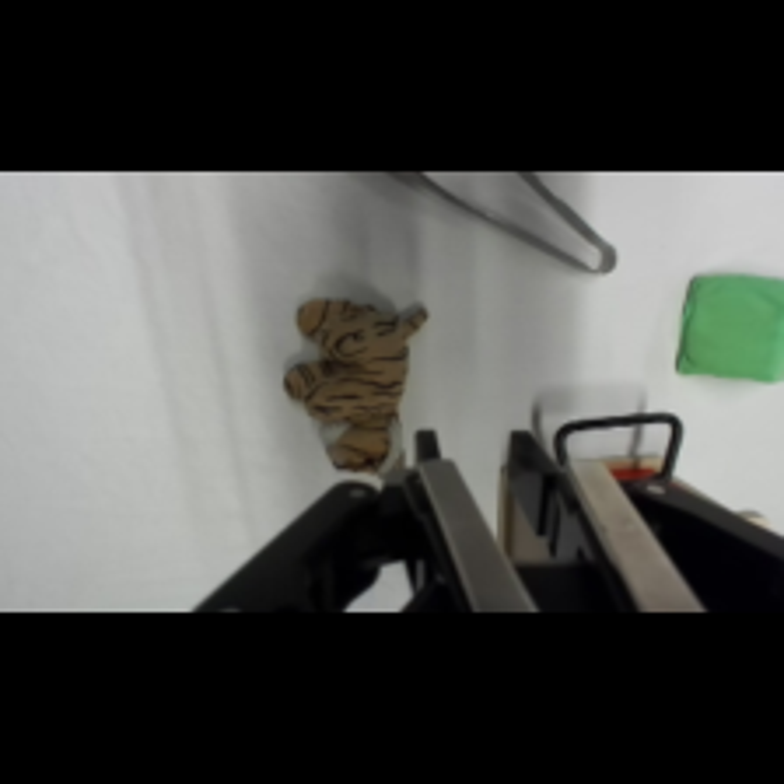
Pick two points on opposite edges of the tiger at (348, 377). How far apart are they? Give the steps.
True size ~ 11.3 cm
Edge pixels: (332, 456), (364, 305)
Size in pixels = sqrt((364 - 332)**2 + (456 - 305)**2) = 154 px
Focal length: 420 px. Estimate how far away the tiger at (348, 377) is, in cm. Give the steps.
Depth = focal length * true size / size in pixels = 420 * 11.3 / 154 = 30.8 cm
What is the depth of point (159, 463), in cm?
35.2
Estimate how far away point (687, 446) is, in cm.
38.7
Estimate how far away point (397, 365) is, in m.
0.31
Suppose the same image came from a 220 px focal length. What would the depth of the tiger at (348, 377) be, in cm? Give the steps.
Depth = focal length * true size / size in pixels = 220 * 11.3 / 154 = 16.1 cm
